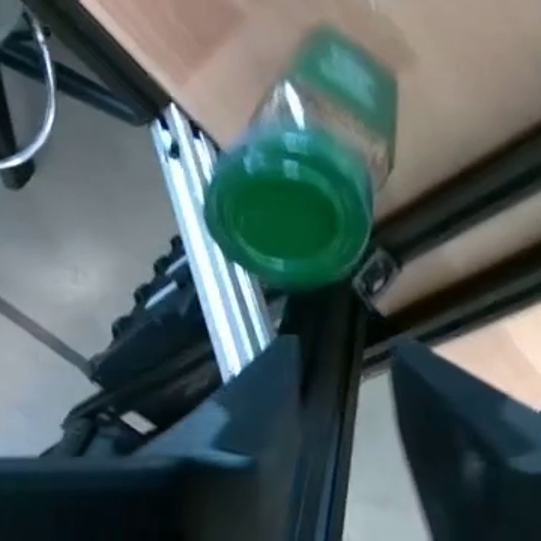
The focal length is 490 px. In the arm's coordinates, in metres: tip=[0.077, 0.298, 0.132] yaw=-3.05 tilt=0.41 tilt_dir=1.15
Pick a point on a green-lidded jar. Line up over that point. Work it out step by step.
Green-lidded jar: at (307, 167)
Where the gripper would land: (369, 233)
Gap right in the picture ≈ -0.019 m
Gap up in the picture ≈ 0.020 m
Picture right, in the arm's axes = (cos(yaw), sin(yaw)) = (cos(-3.05), sin(-3.05)) = (-0.996, -0.091)
Picture up, in the arm's axes = (-sin(yaw), cos(yaw)) = (0.091, -0.996)
Move = gap right * picture right + gap up * picture up = -0.019 * (-0.996, -0.091) + 0.020 * (0.091, -0.996) = (0.021, -0.018) m
Target = tip + move = (0.077, 0.298) + (0.021, -0.018) = (0.098, 0.280) m
Distance to move = sqrt(0.021^2 + (-0.018)^2) = 0.028 m
Already lined up (within 0.02 m)? 0.028 >= 0.02, so no
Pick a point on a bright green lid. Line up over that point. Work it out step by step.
Bright green lid: at (289, 193)
Where the gripper would land: (369, 233)
Gap right in the picture ≈ -0.024 m
Gap up in the picture ≈ 0.011 m
Picture right, in the arm's axes = (cos(yaw), sin(yaw)) = (cos(-3.05), sin(-3.05)) = (-0.996, -0.091)
Picture up, in the arm's axes = (-sin(yaw), cos(yaw)) = (0.091, -0.996)
Move = gap right * picture right + gap up * picture up = -0.024 * (-0.996, -0.091) + 0.011 * (0.091, -0.996) = (0.025, -0.009) m
Target = tip + move = (0.077, 0.298) + (0.025, -0.009) = (0.102, 0.289) m
Distance to move = sqrt(0.025^2 + (-0.009)^2) = 0.027 m
Already lined up (within 0.02 m)? 0.027 >= 0.02, so no
